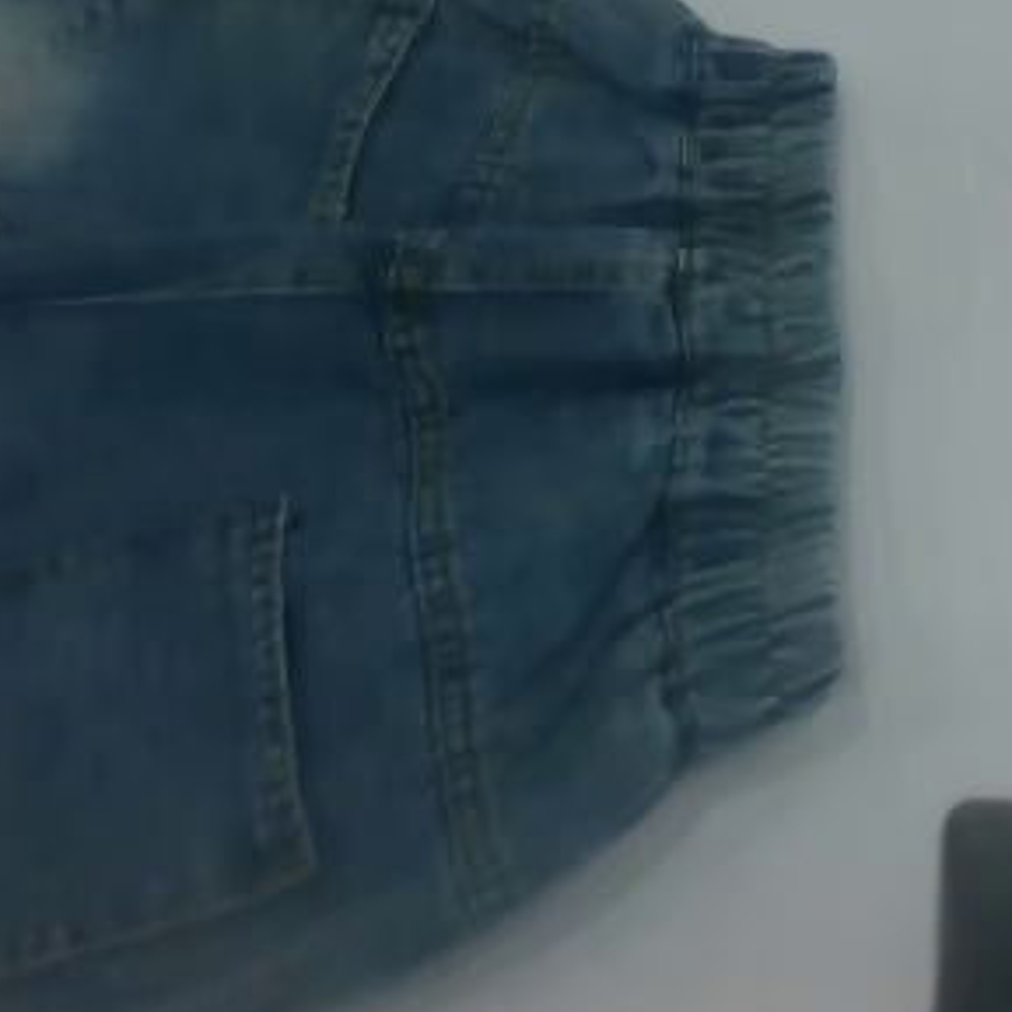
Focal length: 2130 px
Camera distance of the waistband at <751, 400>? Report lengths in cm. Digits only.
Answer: 53.8
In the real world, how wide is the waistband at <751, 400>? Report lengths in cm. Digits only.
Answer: 3.9
